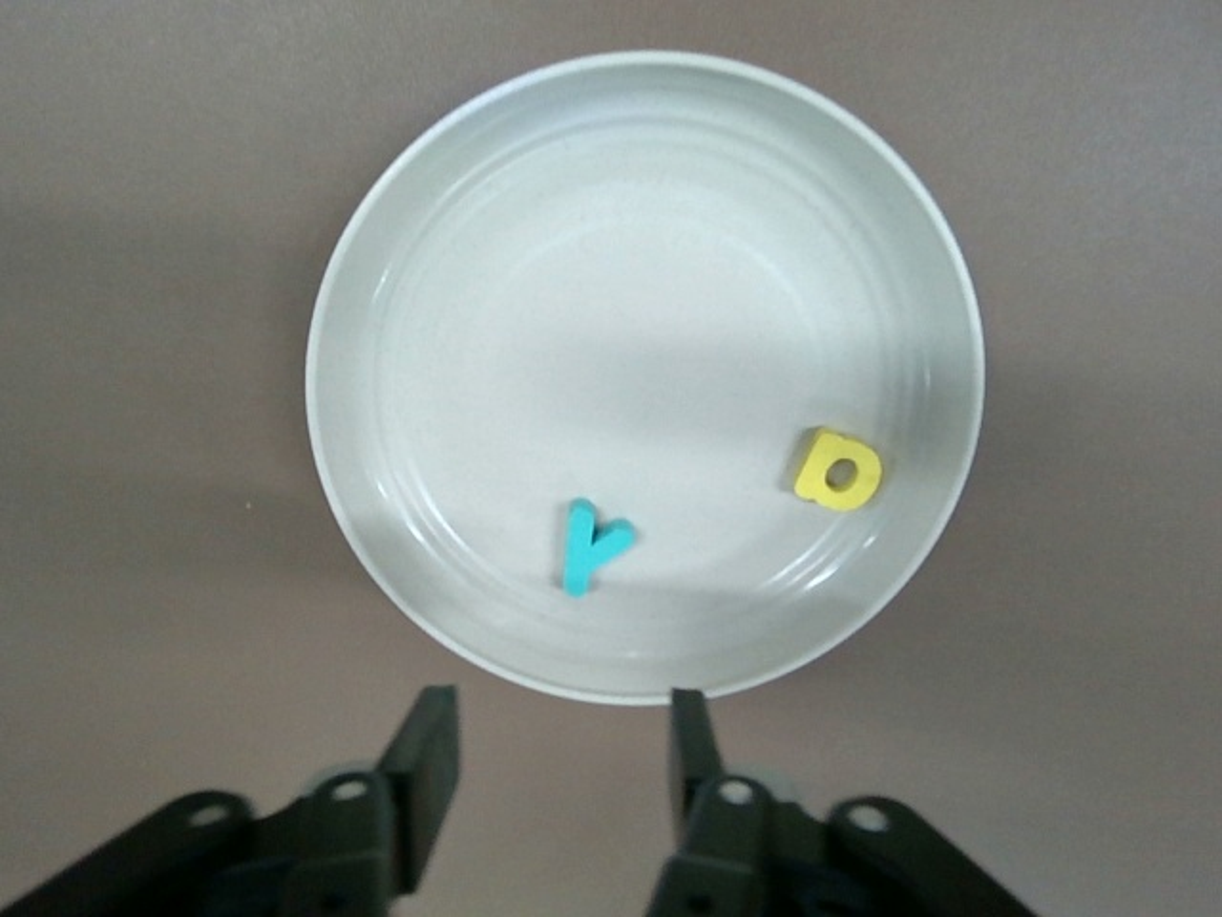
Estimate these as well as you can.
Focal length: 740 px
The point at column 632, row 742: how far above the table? roughly 0.000 m
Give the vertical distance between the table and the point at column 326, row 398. roughly 0.023 m
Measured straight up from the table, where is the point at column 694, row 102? roughly 0.017 m
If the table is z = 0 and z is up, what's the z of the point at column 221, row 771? roughly 0.000 m
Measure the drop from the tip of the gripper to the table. roughly 0.102 m
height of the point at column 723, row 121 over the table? roughly 0.015 m
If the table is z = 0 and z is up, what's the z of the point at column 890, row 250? roughly 0.016 m
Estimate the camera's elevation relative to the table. roughly 0.235 m
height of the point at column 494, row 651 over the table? roughly 0.020 m
